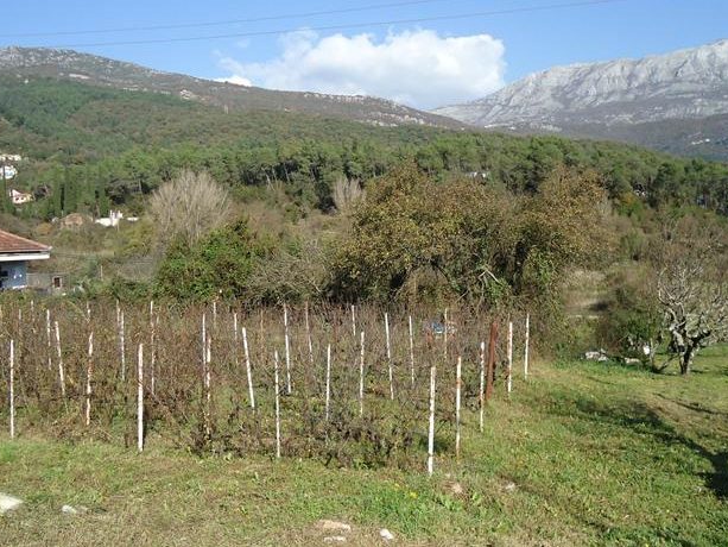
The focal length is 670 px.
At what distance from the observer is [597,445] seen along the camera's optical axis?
8416mm

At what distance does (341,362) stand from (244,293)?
9.62 metres

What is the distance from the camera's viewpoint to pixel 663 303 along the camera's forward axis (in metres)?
17.5

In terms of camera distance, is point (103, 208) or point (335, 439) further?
point (103, 208)

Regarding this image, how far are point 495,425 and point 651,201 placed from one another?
133ft

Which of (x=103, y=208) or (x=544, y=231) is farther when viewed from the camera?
(x=103, y=208)

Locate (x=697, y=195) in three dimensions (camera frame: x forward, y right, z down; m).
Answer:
(44.97, 22.53, -5.25)

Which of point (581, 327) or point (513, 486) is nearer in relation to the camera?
point (513, 486)

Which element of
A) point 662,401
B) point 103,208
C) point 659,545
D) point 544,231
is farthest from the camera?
point 103,208

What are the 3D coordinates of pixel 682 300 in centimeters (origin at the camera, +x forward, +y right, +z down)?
(1704, 814, 68)

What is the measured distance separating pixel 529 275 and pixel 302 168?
3544 centimetres

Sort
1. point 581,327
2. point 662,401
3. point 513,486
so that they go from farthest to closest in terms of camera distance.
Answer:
point 581,327 > point 662,401 > point 513,486

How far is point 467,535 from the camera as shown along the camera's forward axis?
5.17 metres

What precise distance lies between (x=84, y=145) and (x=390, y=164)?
135 feet

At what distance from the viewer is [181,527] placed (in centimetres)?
516

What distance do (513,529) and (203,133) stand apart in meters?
70.9

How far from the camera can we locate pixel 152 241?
32.8 metres

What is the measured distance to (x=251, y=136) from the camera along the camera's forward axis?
70049 millimetres

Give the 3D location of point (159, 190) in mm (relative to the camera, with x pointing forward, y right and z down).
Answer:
(38476, -11565, -4679)

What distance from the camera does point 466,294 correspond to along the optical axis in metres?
17.1

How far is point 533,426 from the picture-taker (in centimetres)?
949

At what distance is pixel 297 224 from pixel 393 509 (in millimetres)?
34118

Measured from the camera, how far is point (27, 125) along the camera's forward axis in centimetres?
7978
